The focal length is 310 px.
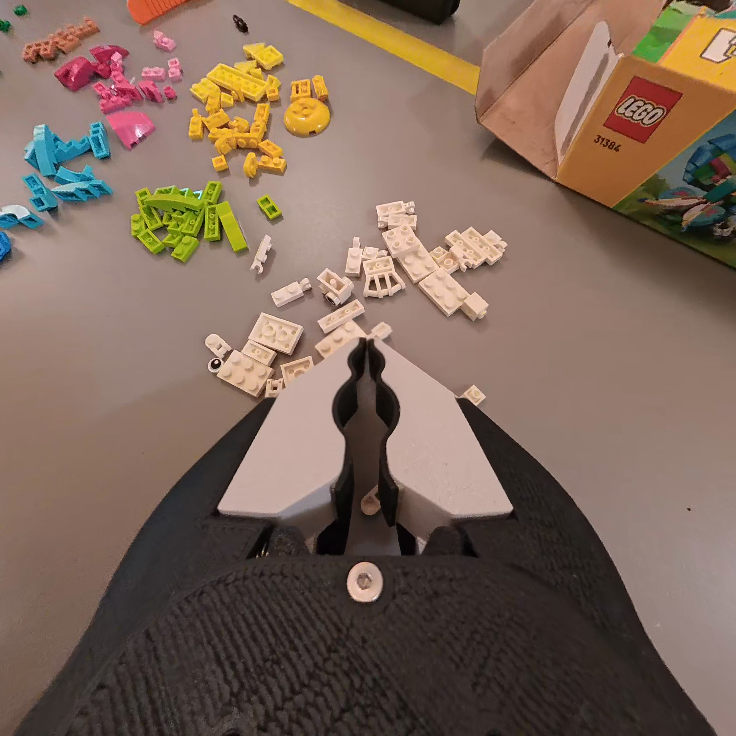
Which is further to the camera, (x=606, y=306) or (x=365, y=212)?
(x=365, y=212)

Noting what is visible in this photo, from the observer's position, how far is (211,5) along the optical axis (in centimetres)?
26.3

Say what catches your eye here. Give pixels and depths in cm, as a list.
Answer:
- open lego box (621, 119): 14.1 cm

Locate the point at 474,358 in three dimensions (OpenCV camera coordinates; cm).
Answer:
(5.3, -0.5, 15.2)

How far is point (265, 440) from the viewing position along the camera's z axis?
0.082 meters

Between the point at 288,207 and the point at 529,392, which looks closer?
the point at 529,392

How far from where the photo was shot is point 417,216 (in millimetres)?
181

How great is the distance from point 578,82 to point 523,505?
21.3 cm

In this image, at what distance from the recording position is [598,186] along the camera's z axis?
0.549 ft

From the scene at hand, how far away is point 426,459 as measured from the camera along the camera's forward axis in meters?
0.076

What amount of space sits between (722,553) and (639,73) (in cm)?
19.5

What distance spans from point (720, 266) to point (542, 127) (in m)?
0.124

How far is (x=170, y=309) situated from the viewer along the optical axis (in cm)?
17.2

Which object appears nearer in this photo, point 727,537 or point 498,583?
point 498,583

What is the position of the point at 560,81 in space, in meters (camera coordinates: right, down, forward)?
(0.122, -0.181, 0.195)

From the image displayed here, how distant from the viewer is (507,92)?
189 mm

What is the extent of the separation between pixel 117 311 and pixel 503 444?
20.6 centimetres

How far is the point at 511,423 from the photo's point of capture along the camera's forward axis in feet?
0.465
